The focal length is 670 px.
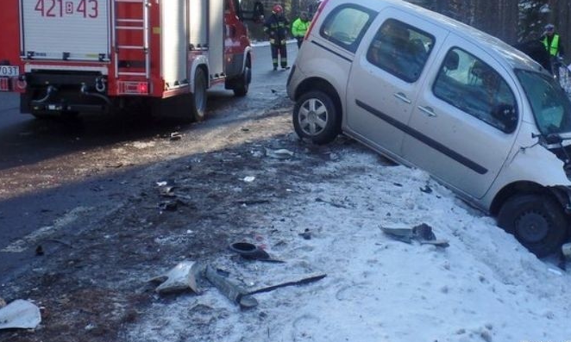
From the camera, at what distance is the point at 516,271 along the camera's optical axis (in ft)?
18.9

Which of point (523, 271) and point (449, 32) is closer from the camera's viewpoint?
point (523, 271)

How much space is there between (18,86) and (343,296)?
22.4 ft

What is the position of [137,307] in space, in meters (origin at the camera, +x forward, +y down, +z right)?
(4.08, 0.83, -0.90)

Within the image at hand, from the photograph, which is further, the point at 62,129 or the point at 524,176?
the point at 62,129

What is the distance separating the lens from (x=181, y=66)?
10.5m

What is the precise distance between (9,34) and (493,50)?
21.2ft

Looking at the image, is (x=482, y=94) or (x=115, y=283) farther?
(x=482, y=94)

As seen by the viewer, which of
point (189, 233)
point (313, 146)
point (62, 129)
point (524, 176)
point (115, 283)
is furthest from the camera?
point (62, 129)

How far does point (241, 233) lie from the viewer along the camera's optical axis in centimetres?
541

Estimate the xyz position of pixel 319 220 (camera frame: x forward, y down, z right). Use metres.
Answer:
(5.79, 0.43, 0.30)

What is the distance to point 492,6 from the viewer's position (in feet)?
140

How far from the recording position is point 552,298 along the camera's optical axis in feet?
17.8

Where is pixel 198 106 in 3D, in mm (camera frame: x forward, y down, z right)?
(11759, -1139, -1525)

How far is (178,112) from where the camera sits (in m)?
11.1

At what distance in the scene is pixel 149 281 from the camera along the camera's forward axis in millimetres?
4458

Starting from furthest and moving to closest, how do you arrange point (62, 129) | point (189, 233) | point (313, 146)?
point (62, 129)
point (313, 146)
point (189, 233)

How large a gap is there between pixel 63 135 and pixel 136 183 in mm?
3374

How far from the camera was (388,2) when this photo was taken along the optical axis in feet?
26.6

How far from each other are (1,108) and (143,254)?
8.92 metres

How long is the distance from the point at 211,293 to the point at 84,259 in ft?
3.92

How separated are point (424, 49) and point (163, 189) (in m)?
3.33

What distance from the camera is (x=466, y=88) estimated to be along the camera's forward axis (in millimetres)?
7155
